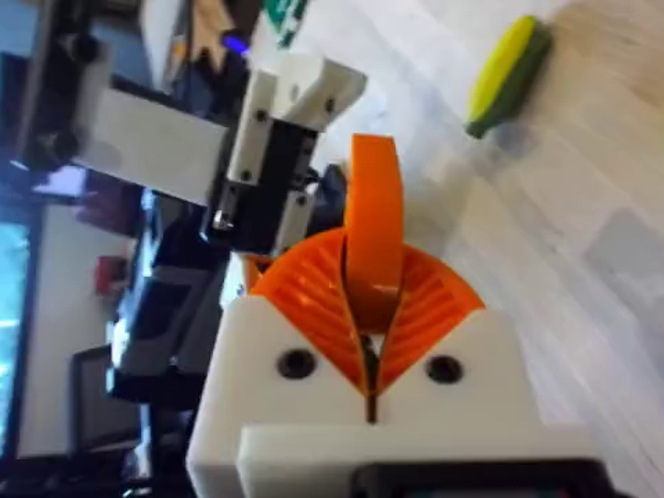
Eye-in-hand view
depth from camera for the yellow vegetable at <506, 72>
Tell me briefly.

Roughly 352 mm from the viewpoint.

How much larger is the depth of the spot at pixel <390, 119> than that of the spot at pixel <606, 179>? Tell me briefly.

213 mm farther.

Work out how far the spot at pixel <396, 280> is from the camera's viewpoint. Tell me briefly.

Roughly 169 mm from the viewpoint.

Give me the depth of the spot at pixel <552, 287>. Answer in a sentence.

That's 331 mm.

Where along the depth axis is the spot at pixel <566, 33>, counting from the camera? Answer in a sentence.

The depth is 344 mm.

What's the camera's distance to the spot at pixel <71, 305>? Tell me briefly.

2939 mm from the camera.

